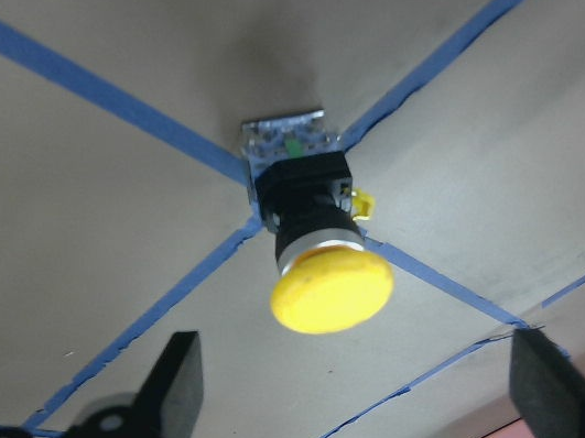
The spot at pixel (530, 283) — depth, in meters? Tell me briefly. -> It's roughly 0.34 metres from the lens.
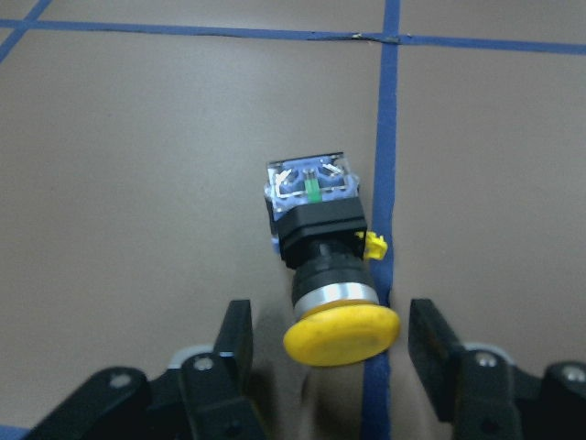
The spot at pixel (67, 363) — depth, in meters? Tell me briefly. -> It's roughly 0.16 metres from the lens.
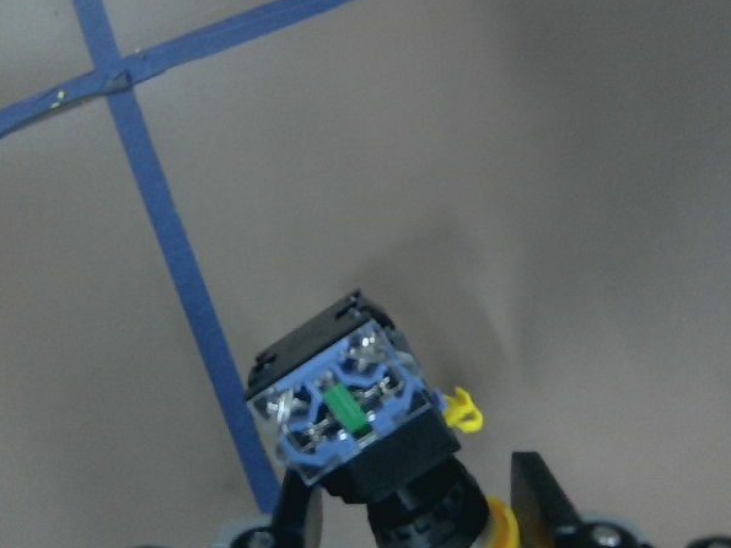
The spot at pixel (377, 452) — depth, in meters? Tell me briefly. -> It's roughly 0.12 metres from the lens.
